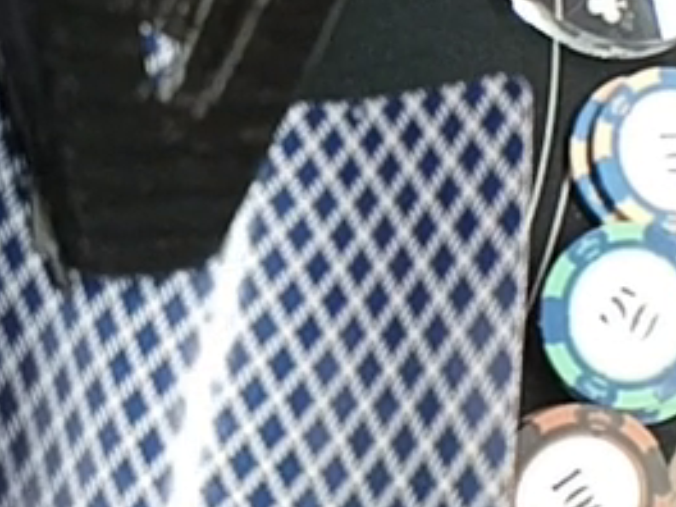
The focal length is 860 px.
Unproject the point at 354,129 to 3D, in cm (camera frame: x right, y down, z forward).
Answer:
(0.2, -1.2, 8.1)

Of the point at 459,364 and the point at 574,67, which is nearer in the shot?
the point at 459,364

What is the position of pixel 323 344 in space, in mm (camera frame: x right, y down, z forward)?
(-1, 8, 72)

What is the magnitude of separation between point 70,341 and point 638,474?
137mm

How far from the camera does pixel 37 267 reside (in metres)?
0.068

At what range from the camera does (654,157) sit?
186 millimetres

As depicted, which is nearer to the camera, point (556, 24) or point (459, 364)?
point (459, 364)

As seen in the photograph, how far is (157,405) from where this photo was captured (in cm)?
6.9

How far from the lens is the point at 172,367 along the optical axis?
7.0cm

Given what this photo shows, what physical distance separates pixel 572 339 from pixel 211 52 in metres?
0.127

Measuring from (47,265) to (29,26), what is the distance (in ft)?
0.068

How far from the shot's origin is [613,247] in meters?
0.179

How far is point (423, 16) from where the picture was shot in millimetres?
199

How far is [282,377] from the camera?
7.1 centimetres

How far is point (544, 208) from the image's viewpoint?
19.1 centimetres

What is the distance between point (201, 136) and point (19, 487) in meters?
0.032

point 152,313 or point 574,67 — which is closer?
point 152,313

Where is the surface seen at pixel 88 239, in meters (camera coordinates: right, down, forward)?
(-0.020, -0.001, 0.067)

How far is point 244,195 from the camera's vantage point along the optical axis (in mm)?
75

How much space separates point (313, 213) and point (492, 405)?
23 mm
